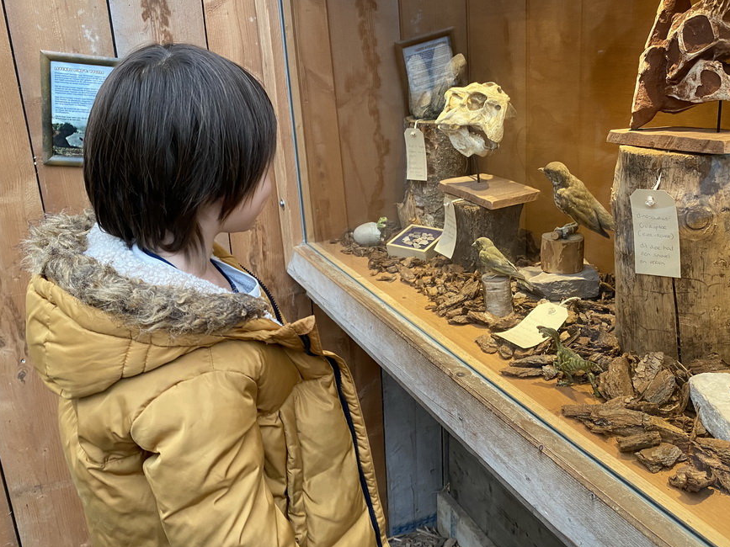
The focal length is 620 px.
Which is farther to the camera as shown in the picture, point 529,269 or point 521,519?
point 521,519

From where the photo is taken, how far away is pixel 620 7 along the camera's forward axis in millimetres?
1140

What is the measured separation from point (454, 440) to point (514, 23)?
4.53 feet

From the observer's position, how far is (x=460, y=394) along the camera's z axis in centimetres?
103

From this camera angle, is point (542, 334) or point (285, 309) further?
point (285, 309)

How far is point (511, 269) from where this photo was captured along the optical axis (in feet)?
4.46

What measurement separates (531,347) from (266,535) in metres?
0.56

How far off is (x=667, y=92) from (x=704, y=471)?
2.02 ft

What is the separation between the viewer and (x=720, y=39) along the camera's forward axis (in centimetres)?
91

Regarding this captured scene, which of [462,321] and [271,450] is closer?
[271,450]

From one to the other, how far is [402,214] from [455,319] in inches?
22.5

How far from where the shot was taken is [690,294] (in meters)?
1.00

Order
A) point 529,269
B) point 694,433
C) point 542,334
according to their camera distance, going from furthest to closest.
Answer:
point 529,269 > point 542,334 > point 694,433

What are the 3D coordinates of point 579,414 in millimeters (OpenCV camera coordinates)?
(311, 204, 891)

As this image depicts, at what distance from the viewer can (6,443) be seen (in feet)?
5.80

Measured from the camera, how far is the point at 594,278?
1.32 m

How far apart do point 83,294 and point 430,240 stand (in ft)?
3.33

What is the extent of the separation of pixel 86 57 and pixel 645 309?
4.76 ft

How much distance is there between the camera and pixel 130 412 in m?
0.81

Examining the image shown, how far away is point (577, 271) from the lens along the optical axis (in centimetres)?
135

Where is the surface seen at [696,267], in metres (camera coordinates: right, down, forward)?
(0.54, -0.01, 0.98)

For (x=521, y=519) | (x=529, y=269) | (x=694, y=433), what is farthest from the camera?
(x=521, y=519)

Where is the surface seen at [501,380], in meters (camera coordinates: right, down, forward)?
(0.23, 0.18, 1.02)
